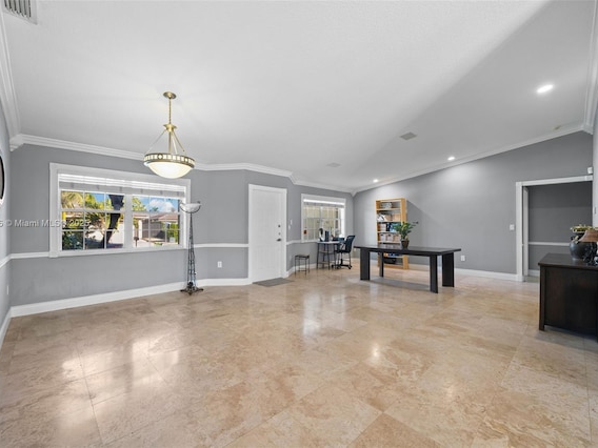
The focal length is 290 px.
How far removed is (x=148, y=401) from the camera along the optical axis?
6.46 feet

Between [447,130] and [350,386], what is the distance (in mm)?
4634

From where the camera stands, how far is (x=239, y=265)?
5.78m

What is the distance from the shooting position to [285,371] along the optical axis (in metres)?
2.38

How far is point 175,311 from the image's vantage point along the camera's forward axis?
3.99 m

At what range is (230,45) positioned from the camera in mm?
2520

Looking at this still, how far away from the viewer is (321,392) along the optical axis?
2.08 meters

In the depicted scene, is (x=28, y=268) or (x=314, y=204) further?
(x=314, y=204)

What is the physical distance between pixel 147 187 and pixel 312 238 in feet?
15.1

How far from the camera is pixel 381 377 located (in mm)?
2303

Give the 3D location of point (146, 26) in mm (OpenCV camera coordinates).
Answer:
(-1189, -1541, 2224)

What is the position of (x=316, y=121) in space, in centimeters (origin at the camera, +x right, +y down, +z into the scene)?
(25, -152, 430)

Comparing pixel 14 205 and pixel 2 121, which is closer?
pixel 2 121

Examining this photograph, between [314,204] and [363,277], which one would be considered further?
[314,204]

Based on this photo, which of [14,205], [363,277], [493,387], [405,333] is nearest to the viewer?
[493,387]

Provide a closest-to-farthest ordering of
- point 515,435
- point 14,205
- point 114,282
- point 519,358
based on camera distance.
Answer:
point 515,435 → point 519,358 → point 14,205 → point 114,282

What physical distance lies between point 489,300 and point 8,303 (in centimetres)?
683

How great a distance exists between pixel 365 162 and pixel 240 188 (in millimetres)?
2892

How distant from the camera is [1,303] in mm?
3025

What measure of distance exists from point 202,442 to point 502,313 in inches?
160

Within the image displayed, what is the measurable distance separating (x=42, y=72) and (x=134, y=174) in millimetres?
2248

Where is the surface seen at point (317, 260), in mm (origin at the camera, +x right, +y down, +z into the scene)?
(517, 1037, 8235)

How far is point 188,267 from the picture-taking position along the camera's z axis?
5404 mm
